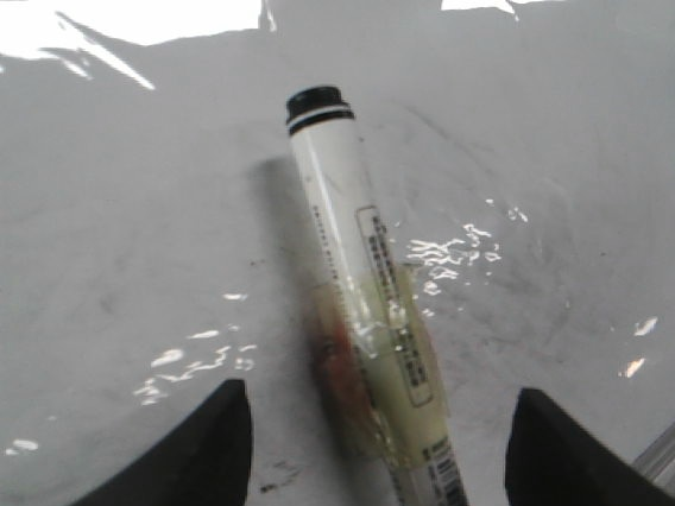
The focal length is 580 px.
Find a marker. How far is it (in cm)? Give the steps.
Position in the image: (378, 320)
Edge pixels: (349, 344), (421, 321)
Span in the image = √((421 - 349)² + (344 - 321)²) = 76 px
True span ≈ 1.5 cm
Depth = focal length · true span / span in the image = 580 · 1.5 / 76 = 11.4 cm
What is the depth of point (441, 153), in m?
0.181
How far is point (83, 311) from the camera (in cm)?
11.7
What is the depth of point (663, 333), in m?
0.233
